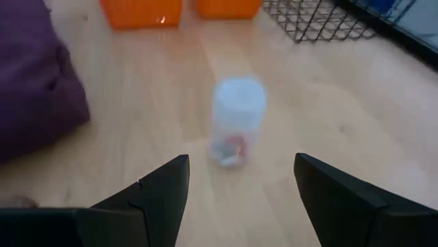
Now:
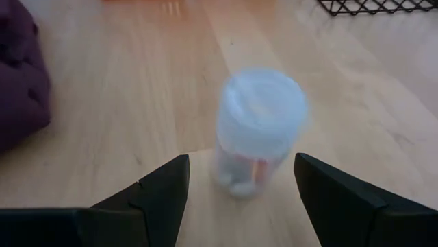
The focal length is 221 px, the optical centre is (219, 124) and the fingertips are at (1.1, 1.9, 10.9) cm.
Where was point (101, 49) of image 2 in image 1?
[116, 67]
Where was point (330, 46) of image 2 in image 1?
[295, 66]
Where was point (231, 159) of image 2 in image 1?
[222, 141]
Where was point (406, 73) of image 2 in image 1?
[352, 86]
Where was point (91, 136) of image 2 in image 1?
[119, 131]
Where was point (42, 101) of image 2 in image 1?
[83, 103]
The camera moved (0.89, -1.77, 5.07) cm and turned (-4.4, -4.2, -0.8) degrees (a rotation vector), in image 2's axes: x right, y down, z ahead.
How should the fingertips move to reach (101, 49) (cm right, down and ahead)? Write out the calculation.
Match in image 1: (116, 67)
Lens distortion: small
With the camera's turn undone = (116, 67) rotated by (4.4, 4.2, 0.8) degrees = (134, 49)
Shift in x = 134 - 101 = 33 px
Pixels from centre = 134 - 219 = -85 px
Depth = (focal length × move right - pixels from centre × move ahead) / shift = (221 × 0.89 - (-85) × 5.07) / 33 = (196.69 - (-430.95)) / 33 = 627.64 / 33 = 19.0 cm
Right of the camera ≈ -10.3 cm
Down from the camera ≈ -6.5 cm
Offset = (right, down, depth) - fingertips = (-10.3, -6.5, 19.0) - (1.1, 1.9, 10.9) = (-11.4, -8.4, 8.1) cm
Between the fingers? no
